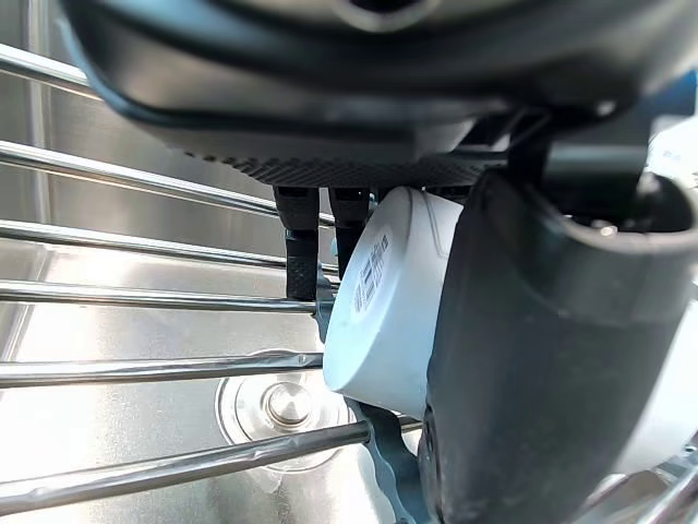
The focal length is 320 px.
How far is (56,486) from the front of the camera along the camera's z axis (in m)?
0.118

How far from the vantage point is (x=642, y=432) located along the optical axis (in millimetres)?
73

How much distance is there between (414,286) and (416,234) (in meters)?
0.013

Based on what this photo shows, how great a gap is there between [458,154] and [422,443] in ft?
0.212

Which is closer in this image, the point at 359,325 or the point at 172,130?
the point at 172,130

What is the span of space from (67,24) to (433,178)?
0.224 ft

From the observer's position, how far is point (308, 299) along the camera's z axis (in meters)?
0.151

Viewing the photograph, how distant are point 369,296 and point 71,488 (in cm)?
13.7

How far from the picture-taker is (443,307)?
2.43 inches

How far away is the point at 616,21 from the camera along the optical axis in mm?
36

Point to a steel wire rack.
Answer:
[130,296]

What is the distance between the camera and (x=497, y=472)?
0.057 m

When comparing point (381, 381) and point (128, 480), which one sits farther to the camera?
point (128, 480)

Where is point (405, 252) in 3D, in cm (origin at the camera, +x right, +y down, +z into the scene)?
(1.0, -0.6, 7.7)

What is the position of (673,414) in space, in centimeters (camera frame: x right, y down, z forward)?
(7.2, 3.2, 7.5)

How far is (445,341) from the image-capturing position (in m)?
0.060

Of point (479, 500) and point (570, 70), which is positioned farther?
point (479, 500)

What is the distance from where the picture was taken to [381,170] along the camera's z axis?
0.076 m
